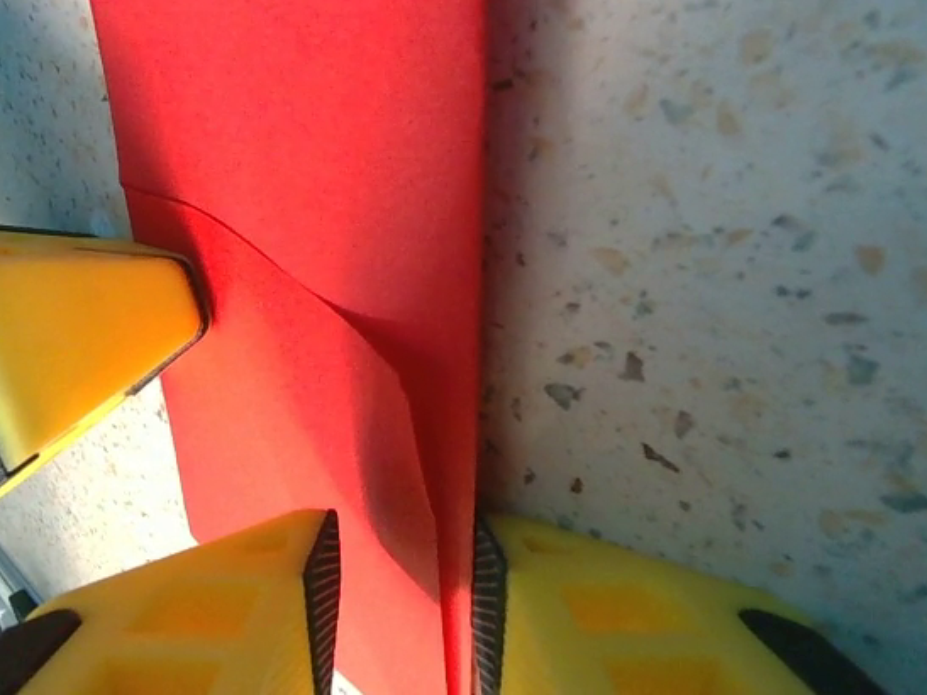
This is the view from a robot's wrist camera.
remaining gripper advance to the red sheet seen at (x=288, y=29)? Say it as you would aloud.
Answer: Two centimetres
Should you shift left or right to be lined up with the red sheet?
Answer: Left
